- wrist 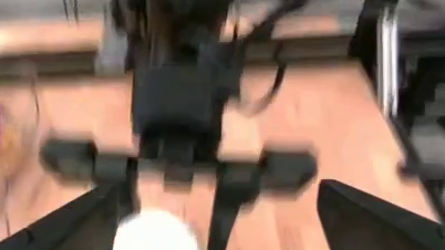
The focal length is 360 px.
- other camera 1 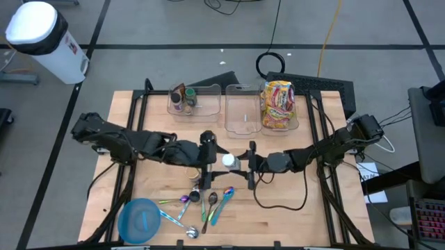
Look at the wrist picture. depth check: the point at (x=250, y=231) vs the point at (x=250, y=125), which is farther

It would be the point at (x=250, y=125).

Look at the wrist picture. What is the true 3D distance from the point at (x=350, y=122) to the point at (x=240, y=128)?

About 155 mm.

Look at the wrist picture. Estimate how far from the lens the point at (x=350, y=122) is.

Approximately 530 mm.

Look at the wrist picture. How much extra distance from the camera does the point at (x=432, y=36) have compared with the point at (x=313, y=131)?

It's 115 mm deeper.

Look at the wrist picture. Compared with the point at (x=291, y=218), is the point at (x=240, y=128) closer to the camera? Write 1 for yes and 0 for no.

0

